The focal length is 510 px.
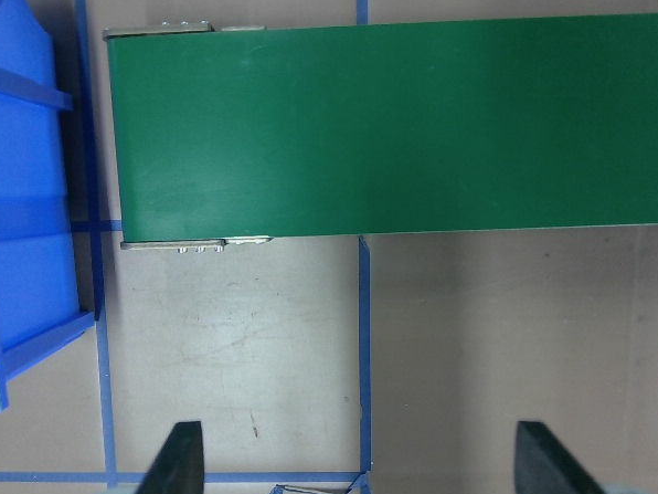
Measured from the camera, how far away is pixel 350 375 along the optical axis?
46.5cm

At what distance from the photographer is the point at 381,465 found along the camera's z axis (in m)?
0.474

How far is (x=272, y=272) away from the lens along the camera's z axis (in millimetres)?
455

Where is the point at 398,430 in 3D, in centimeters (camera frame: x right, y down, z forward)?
(6.3, 16.8, 47.0)

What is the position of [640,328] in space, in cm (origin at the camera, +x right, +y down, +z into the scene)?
(27.7, 7.3, 45.7)

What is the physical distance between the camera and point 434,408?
46.7cm

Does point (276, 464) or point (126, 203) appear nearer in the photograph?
point (126, 203)

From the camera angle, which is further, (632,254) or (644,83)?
(632,254)

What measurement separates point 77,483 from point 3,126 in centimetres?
33.3

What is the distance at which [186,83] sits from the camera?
1.218ft

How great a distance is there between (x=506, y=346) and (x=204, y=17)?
0.387 m

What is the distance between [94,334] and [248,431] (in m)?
0.167

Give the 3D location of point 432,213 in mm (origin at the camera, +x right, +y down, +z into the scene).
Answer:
(76, -24, 379)

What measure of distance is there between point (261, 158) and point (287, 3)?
0.148 metres

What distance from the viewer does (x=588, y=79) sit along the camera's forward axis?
369 millimetres

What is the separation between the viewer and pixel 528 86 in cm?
37.0

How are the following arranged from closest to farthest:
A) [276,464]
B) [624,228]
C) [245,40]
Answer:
[245,40]
[624,228]
[276,464]

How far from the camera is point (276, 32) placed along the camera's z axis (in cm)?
36.7

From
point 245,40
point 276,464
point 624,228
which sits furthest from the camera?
point 276,464

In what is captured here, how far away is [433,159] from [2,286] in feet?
1.033

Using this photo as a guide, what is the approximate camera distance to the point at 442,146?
1.232 feet

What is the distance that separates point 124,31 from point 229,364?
0.285m

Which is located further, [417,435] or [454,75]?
[417,435]
